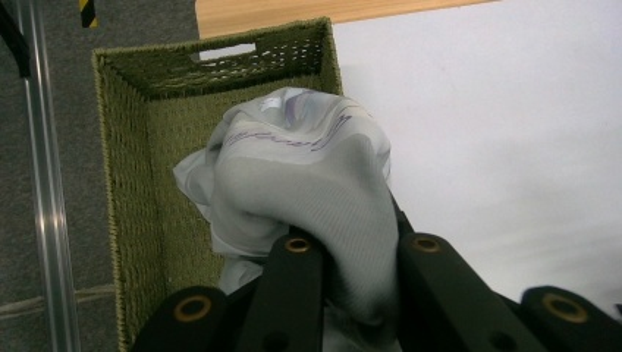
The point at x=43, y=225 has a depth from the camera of 1.10 m.
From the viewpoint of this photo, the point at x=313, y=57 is 0.43 m away.
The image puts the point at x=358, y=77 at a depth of 0.47 m.
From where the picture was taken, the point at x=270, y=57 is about 0.41 m away.
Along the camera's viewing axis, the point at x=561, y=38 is 0.49 m out.
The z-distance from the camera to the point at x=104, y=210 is 1.13 m.
